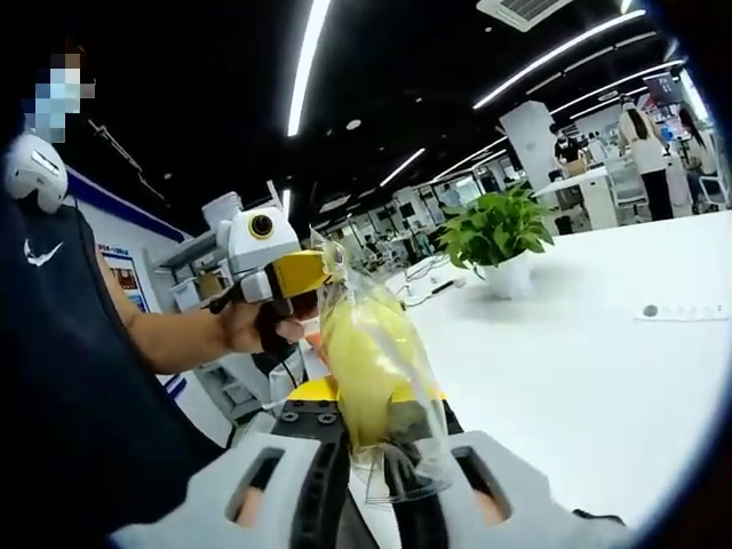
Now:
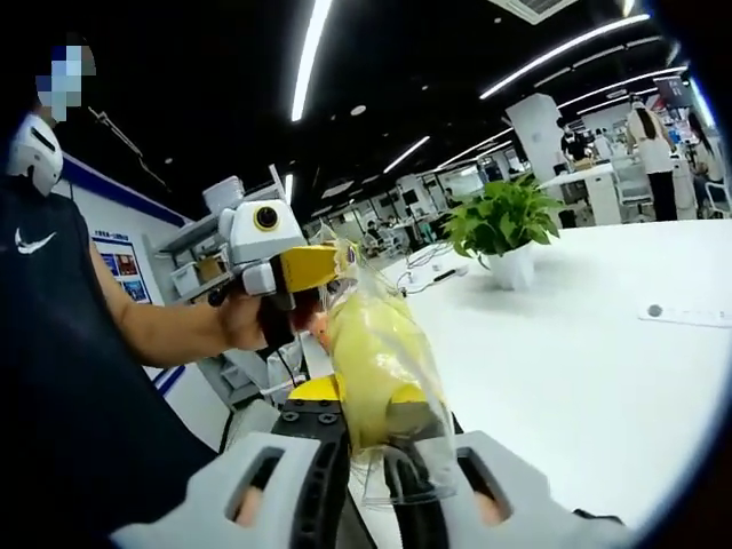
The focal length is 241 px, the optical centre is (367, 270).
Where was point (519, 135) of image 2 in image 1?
[513, 143]
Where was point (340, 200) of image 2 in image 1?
[338, 215]
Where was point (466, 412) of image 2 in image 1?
[466, 416]
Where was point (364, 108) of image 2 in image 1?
[359, 122]
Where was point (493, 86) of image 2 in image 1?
[486, 95]
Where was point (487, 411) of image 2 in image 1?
[487, 416]
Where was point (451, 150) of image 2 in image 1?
[446, 161]
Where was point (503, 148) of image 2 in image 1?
[498, 157]
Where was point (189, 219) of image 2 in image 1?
[188, 234]
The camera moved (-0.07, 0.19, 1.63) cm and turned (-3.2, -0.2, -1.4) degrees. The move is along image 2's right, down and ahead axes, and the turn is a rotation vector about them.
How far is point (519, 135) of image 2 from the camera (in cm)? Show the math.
Same point in image 1: (513, 143)
Lens distortion: too large to triangulate
Depth ≈ 407.3 cm
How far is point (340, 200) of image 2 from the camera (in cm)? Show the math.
Same point in image 1: (338, 215)
Lens distortion: small
With the camera's turn undone = (338, 215) rotated by (3.2, 0.2, 1.4) degrees = (340, 200)
Disparity in x = 340 − 340 = 0 px, too small to triangulate
Depth ≈ 595.7 cm
